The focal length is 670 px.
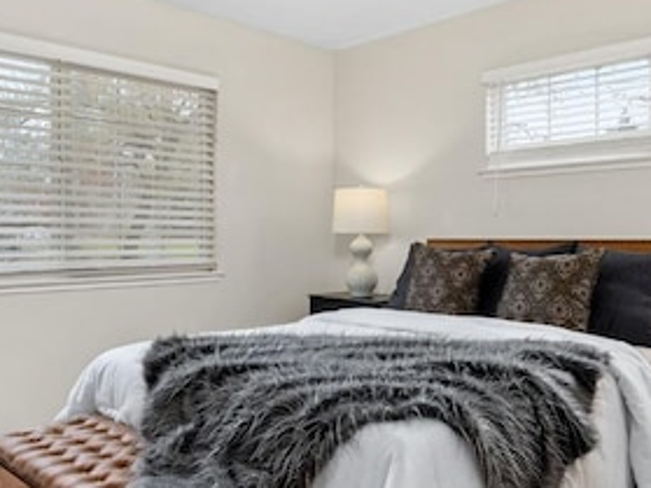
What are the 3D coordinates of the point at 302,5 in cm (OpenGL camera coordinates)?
(-13, 137, -388)

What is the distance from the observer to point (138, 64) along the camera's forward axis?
3680 mm

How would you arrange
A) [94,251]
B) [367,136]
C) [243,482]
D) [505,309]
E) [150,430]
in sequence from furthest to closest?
[367,136] → [94,251] → [505,309] → [150,430] → [243,482]

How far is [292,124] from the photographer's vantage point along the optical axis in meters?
4.51

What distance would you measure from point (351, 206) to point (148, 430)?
95.1 inches

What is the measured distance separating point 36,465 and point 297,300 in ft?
8.92

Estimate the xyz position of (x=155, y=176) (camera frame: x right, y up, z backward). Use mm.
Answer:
(-958, 382, -3817)

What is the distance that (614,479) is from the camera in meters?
2.05

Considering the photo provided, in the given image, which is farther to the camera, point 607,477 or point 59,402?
point 59,402

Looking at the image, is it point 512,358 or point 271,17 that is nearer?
point 512,358

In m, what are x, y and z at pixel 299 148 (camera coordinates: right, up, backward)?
(-0.17, 0.65, -4.56)

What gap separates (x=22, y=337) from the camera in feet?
10.8

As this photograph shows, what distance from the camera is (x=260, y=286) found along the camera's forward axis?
4.32 meters

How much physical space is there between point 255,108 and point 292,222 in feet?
2.58

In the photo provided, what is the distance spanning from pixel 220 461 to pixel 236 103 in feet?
9.42

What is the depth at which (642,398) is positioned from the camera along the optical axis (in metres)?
2.14

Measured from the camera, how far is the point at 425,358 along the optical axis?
6.75 feet

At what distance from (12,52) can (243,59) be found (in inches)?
55.5

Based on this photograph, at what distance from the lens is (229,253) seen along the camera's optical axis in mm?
4163

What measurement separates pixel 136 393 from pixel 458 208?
7.73ft

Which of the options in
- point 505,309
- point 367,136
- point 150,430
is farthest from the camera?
point 367,136

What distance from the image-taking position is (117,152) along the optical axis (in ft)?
12.0

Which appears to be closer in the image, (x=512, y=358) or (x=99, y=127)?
(x=512, y=358)
